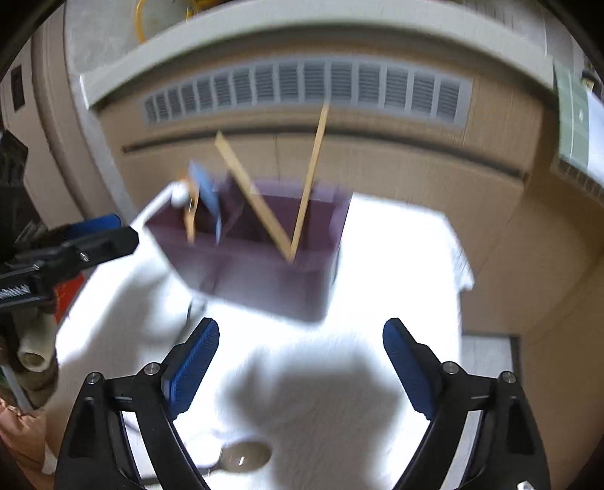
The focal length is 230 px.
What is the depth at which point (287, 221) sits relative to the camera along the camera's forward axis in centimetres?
22.6

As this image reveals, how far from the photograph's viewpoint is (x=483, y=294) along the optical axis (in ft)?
1.475

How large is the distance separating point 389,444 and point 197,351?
0.181 metres

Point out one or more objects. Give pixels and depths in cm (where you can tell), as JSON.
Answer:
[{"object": "metal spoon", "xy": [245, 455]}, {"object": "dark purple utensil box", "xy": [264, 279], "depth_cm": 17.8}, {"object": "white table", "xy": [396, 245], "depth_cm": 29.6}, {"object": "blue utensil", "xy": [205, 184], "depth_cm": 20.4}]

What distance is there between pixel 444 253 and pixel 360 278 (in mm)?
136

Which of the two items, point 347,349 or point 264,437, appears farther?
point 347,349

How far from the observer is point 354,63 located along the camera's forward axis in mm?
223

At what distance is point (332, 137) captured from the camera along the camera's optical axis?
0.322 meters

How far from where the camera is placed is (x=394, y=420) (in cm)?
15.6

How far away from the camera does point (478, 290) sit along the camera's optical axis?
44.6 cm

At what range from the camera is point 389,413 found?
0.527ft

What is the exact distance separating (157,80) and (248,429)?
55.2 cm

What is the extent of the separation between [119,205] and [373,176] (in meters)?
0.675

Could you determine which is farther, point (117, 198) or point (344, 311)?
point (117, 198)

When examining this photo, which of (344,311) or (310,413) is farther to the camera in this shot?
(344,311)

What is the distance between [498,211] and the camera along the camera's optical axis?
0.294 meters

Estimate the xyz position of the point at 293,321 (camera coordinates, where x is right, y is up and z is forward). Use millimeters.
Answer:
(-7, -66, 228)

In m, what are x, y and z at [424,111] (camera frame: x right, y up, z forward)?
(0.170, 0.199, 0.239)
